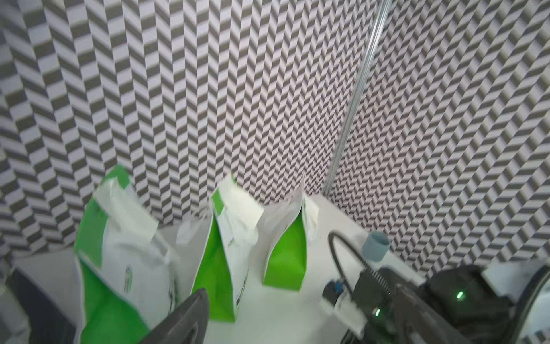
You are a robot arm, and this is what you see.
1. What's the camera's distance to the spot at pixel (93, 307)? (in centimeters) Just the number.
21.7
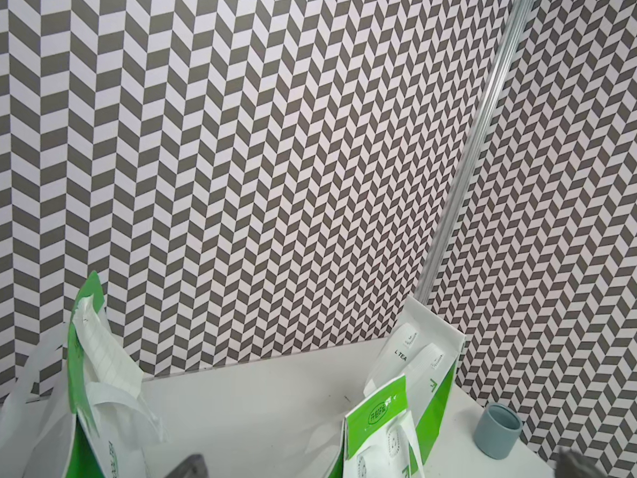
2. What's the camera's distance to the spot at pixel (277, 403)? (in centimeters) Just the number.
64.8
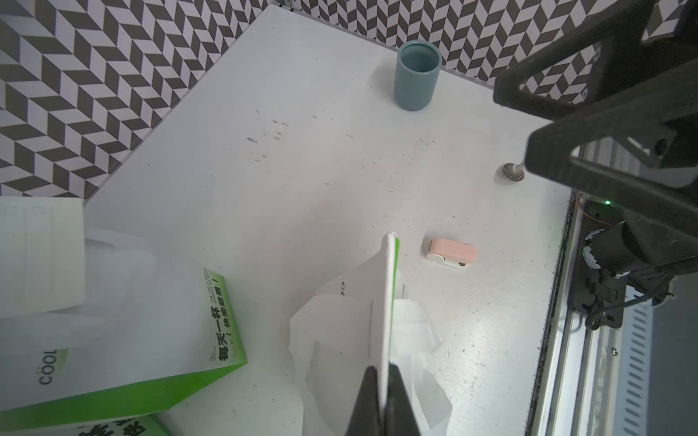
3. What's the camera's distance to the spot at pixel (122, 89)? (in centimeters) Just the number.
37.9
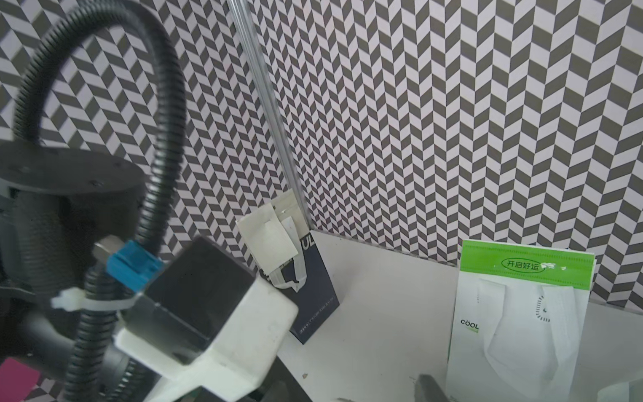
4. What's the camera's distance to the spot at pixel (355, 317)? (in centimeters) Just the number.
57.8
